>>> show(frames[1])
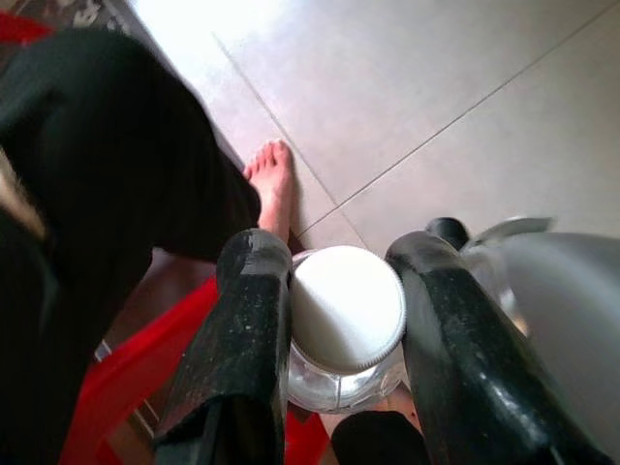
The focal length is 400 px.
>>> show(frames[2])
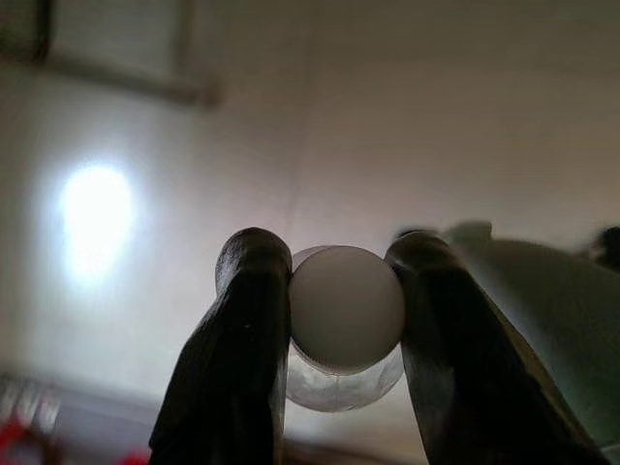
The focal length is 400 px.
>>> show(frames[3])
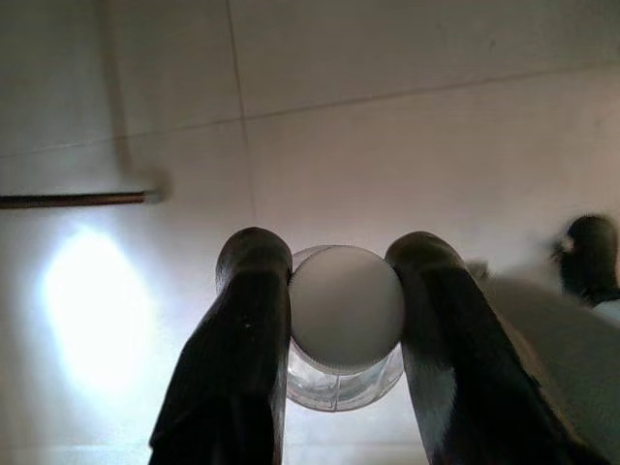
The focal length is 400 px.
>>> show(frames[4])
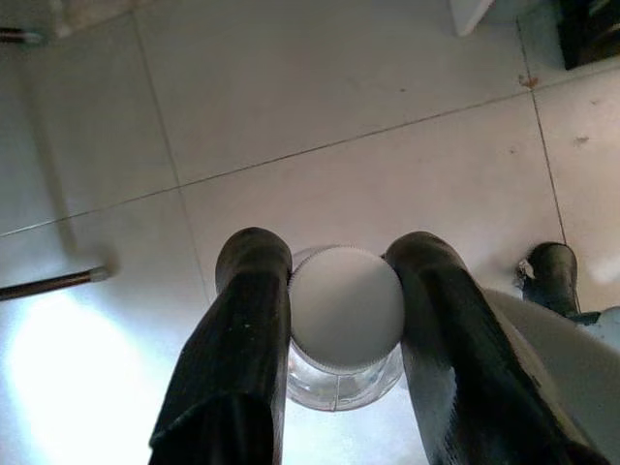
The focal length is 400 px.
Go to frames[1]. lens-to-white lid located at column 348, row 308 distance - 8.4 centimeters
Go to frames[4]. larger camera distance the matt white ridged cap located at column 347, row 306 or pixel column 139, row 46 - Pixel column 139, row 46
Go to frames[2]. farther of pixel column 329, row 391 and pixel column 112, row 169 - Pixel column 112, row 169
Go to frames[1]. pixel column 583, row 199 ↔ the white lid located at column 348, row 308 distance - 65.7 centimeters
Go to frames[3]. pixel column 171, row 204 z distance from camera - 72.7 centimeters
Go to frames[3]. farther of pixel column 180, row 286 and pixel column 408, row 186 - Pixel column 180, row 286
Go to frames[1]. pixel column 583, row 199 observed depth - 59.7 centimeters
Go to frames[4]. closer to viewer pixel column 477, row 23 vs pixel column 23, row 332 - Pixel column 477, row 23
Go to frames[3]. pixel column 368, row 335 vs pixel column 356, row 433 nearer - Pixel column 368, row 335
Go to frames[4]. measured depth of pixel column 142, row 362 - 73.2 centimeters
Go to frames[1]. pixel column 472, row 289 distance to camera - 6.7 centimeters
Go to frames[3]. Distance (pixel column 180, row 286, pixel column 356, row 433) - 41.3 centimeters
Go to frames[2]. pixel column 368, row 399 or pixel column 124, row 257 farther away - Pixel column 124, row 257
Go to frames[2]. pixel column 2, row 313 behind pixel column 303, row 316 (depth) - 78.7 centimeters
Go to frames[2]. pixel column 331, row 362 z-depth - 8.2 centimeters
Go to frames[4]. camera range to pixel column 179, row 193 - 69.6 centimeters
